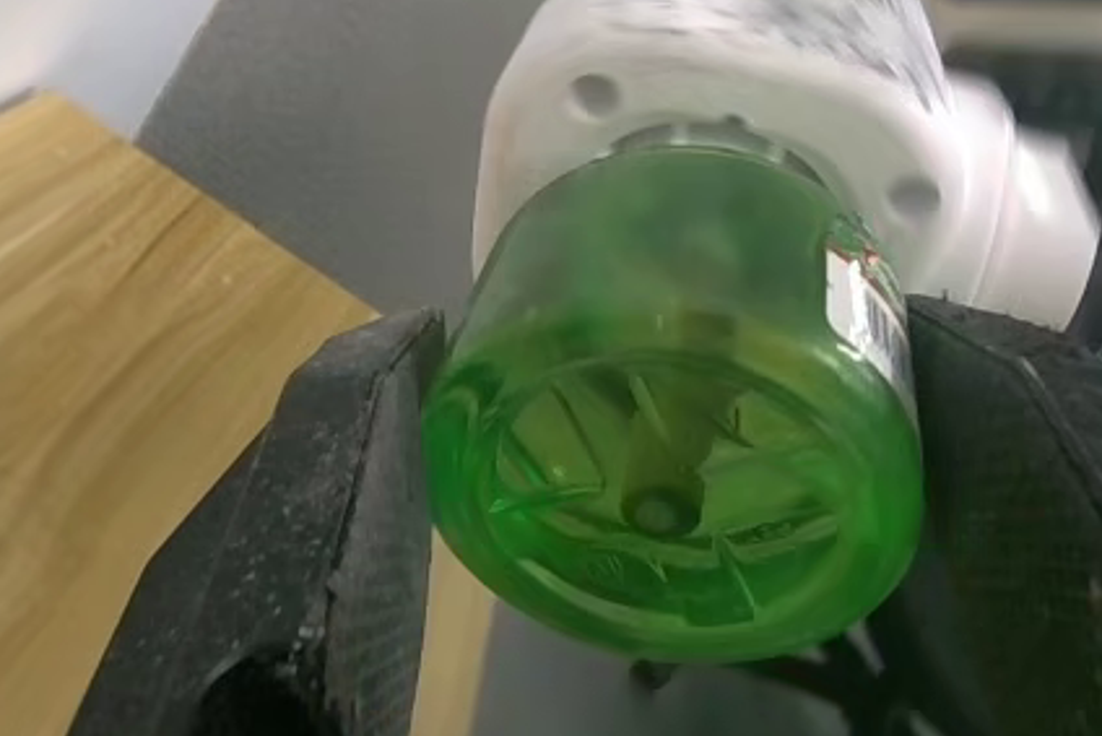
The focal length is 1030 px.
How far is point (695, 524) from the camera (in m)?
0.089
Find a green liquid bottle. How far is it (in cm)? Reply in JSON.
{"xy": [677, 466], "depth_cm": 8.6}
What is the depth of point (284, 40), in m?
0.679
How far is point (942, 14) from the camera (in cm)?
18.5
